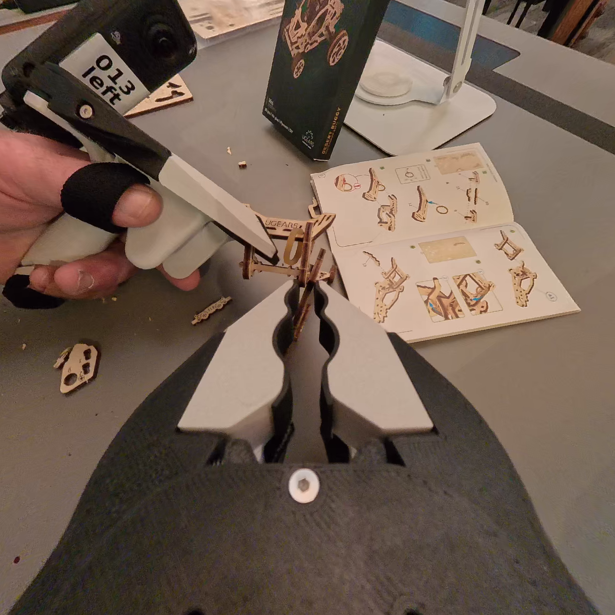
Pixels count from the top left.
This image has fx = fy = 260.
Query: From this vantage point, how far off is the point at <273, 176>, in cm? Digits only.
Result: 25.5
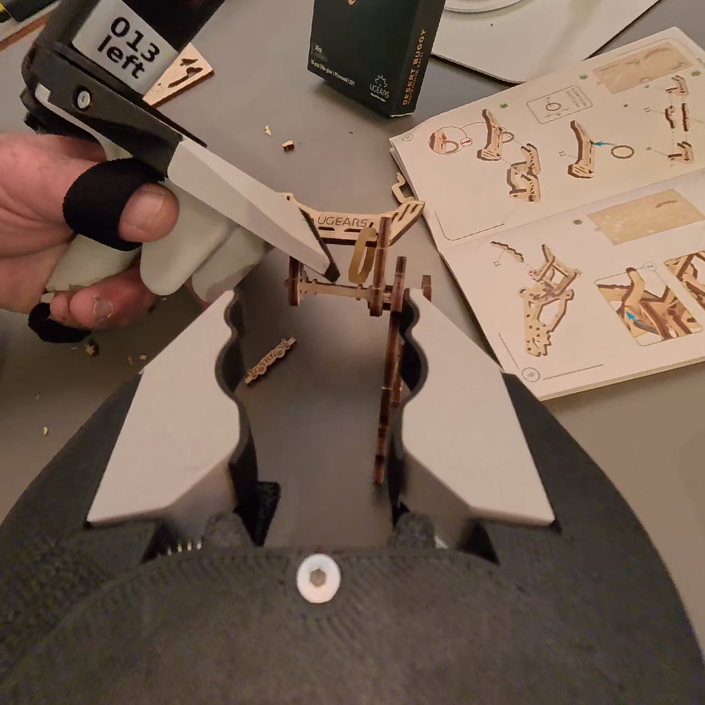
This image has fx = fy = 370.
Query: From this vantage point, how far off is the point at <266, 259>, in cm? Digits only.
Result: 21.2
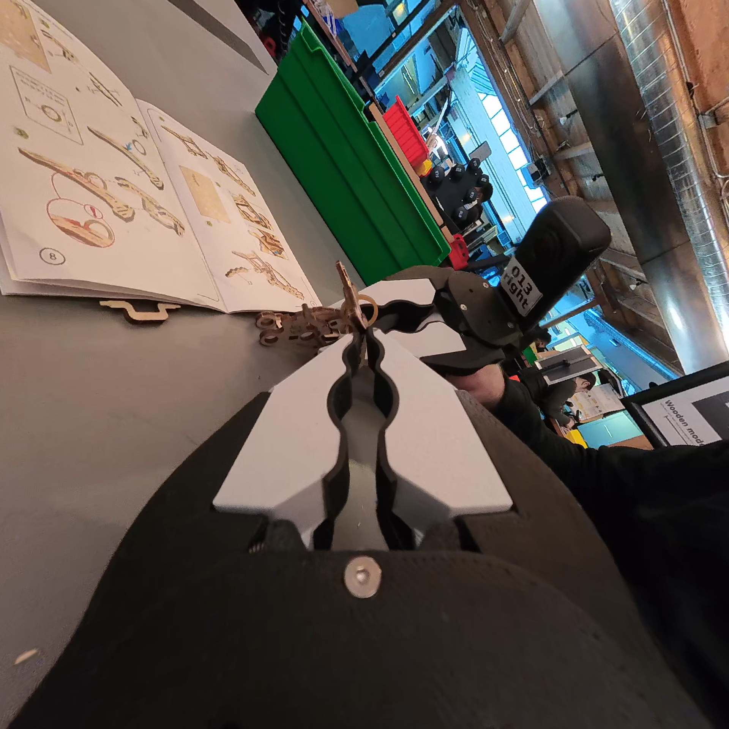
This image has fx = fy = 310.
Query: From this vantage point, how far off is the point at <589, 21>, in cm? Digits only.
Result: 292.4
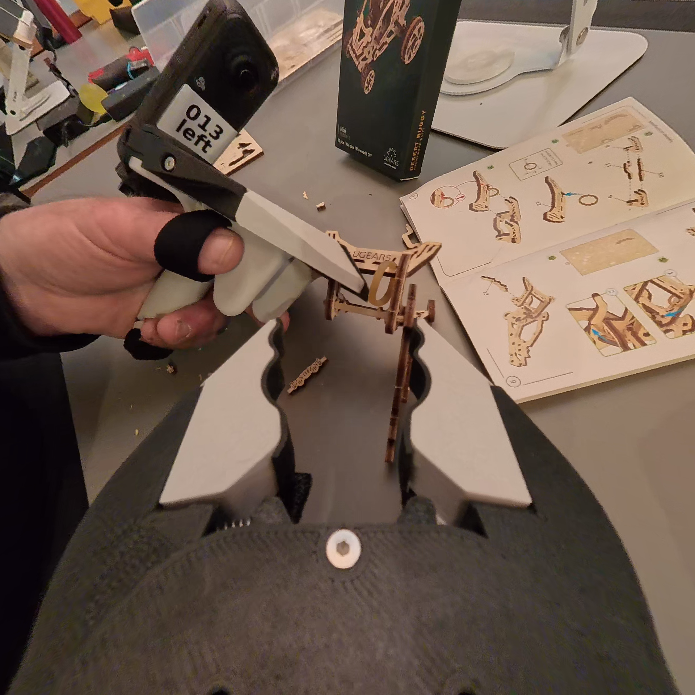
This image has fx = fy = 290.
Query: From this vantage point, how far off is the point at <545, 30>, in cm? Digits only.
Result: 28.7
